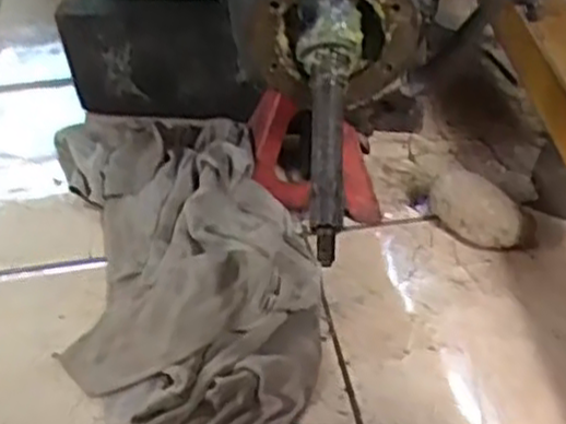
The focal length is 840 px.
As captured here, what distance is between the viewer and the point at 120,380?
78.2 centimetres

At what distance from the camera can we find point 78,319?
0.848 meters

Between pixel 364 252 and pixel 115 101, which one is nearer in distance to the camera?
pixel 364 252

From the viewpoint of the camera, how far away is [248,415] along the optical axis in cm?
75.7

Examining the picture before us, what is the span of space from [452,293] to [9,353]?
0.447m

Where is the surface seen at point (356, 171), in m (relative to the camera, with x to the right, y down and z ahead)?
(0.083, -0.046, 0.944)

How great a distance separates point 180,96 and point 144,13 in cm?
11.2

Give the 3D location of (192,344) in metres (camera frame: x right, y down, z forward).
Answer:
(-0.085, 0.126, 0.797)

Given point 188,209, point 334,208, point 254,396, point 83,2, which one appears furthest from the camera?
point 83,2

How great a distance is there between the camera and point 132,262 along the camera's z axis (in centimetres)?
89.4

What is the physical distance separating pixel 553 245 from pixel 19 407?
576 millimetres

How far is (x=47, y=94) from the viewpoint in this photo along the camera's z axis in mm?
1114

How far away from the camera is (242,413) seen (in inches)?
29.80

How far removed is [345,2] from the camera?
67.0 cm

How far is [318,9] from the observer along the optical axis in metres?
0.679

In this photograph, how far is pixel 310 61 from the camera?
2.283ft

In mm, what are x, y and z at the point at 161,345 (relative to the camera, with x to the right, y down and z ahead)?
(-115, 127, 799)

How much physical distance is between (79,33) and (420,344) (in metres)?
0.549

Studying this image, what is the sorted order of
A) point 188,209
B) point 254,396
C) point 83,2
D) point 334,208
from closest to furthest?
point 334,208 < point 254,396 < point 188,209 < point 83,2

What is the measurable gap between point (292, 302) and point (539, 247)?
285 mm

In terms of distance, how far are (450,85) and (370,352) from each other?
39.8 cm

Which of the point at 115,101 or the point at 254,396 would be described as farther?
the point at 115,101

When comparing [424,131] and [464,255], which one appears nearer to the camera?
[464,255]
